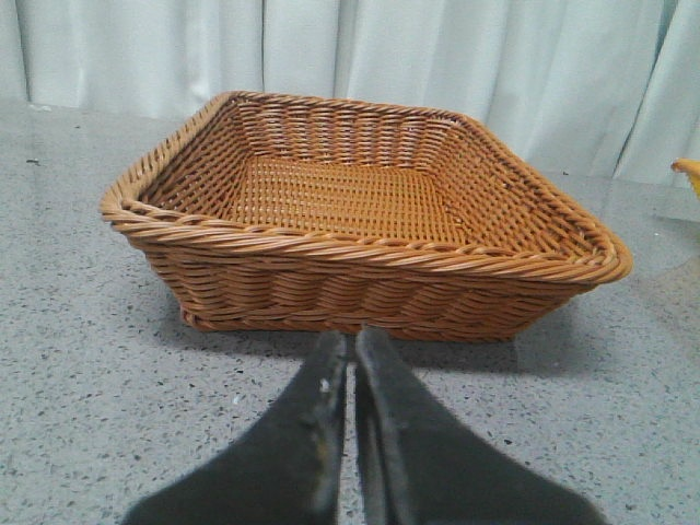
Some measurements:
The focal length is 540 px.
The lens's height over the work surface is 0.16 metres.
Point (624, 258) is 0.07 metres above the work surface.
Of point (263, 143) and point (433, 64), point (433, 64) is higher.
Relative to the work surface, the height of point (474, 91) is 0.08 metres.
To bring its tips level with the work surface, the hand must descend 0.08 metres.
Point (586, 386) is 0.00 metres above the work surface.
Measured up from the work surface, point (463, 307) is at 0.03 metres.
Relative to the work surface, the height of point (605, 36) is 0.15 metres.
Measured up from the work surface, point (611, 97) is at 0.09 metres.
